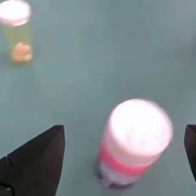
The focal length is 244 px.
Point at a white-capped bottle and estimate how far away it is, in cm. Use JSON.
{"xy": [131, 143], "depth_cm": 13.9}
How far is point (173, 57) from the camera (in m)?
0.295
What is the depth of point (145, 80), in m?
0.267
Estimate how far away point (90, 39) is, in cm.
28.9
